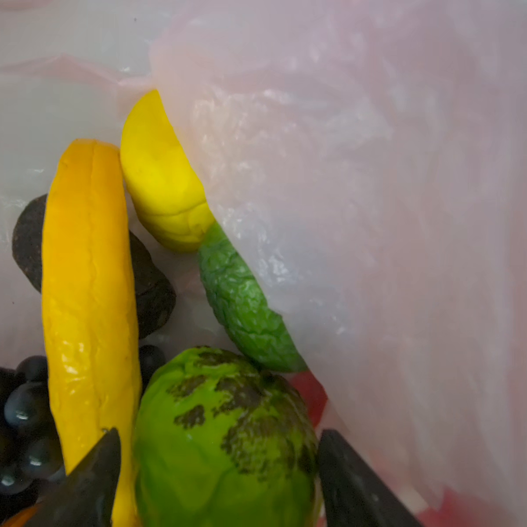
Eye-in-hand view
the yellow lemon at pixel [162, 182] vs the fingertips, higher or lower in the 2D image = higher
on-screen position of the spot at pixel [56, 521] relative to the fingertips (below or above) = below
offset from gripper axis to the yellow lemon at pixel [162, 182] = 2.3cm left, 6.5cm up
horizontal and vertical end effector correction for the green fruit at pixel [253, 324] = 1.3cm right, 2.5cm up
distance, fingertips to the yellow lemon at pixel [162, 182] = 9.7cm
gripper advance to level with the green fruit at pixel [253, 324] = 2.8cm
